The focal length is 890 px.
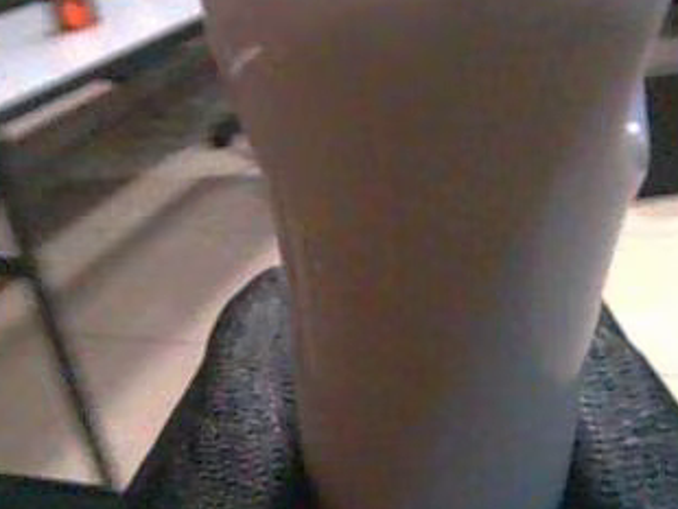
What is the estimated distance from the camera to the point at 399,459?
0.191 ft

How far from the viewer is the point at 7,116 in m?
1.035

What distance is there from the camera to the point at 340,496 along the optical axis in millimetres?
62

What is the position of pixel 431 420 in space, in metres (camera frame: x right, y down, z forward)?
(0.006, 0.010, 0.056)

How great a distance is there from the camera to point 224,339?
80mm

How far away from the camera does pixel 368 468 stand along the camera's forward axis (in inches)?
2.34

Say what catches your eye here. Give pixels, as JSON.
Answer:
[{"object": "broom handle", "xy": [451, 99]}]

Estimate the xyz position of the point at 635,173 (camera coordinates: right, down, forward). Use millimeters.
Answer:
(20, -5, 60)

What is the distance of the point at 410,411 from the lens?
5.6cm

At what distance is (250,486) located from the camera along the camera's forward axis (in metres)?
0.062

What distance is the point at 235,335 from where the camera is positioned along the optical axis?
77mm
